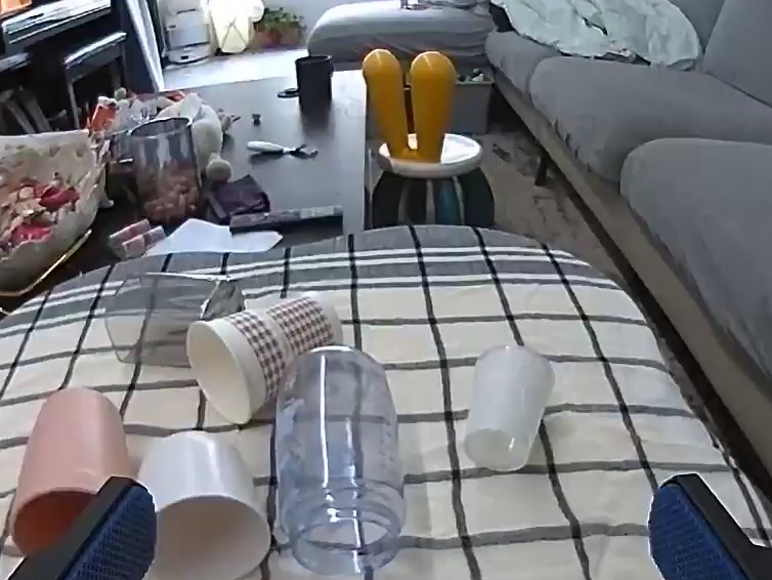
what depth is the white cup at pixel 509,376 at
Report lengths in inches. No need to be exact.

15

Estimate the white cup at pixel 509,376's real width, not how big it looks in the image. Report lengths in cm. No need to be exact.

4

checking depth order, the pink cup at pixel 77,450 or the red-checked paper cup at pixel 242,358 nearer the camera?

pink cup

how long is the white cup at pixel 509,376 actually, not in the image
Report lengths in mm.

78

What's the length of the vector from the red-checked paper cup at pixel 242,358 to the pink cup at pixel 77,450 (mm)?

119

